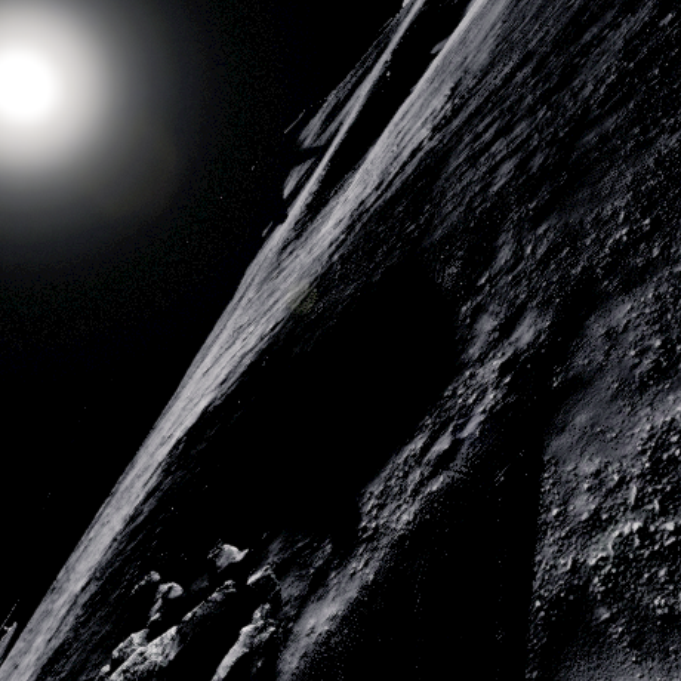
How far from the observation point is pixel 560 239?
7465 millimetres

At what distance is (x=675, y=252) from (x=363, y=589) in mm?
6006

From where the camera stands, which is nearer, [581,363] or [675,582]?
[675,582]

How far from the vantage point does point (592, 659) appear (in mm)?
3983

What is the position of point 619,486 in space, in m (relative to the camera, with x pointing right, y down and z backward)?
(2.87, 1.50, -4.62)

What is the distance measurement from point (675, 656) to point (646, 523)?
1084 mm

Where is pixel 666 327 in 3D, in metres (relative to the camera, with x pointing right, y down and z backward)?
(3.72, -0.14, -5.14)

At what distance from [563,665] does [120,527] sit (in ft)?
55.7

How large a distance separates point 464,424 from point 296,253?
19.4 meters

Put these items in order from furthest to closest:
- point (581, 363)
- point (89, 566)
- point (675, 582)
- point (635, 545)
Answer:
1. point (89, 566)
2. point (581, 363)
3. point (635, 545)
4. point (675, 582)

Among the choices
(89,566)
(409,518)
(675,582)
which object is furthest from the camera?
(89,566)

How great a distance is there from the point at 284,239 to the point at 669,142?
25730 mm

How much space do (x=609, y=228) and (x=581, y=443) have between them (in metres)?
3.38

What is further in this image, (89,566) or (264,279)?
(264,279)

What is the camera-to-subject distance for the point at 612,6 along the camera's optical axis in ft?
33.7

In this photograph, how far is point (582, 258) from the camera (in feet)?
22.5

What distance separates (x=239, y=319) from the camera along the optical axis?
25938 millimetres

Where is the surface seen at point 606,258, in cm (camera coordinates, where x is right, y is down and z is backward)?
(376, -116, -647)

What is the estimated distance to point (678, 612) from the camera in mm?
3655

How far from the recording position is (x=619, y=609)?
4023 millimetres

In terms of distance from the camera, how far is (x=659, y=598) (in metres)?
3.82

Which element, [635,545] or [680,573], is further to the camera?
[635,545]

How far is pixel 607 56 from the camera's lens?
9.21 metres
